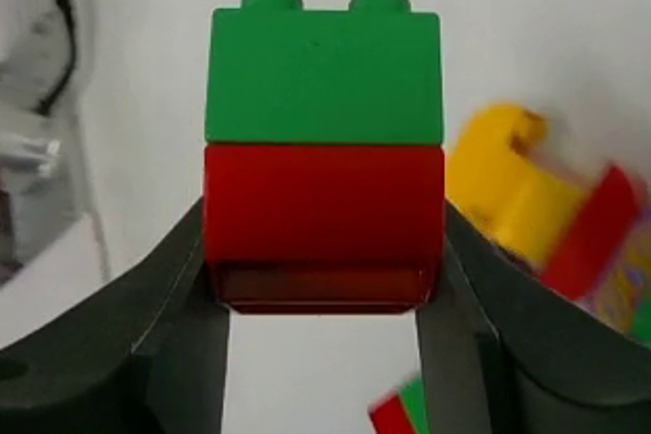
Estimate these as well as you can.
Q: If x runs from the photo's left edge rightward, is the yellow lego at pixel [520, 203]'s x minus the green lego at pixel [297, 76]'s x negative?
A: No
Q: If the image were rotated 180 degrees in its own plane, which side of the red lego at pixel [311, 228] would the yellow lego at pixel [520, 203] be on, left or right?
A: Left
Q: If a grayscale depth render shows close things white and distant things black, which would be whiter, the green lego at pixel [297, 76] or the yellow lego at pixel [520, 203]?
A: The green lego
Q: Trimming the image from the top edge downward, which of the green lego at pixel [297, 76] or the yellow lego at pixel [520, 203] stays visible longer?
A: The yellow lego
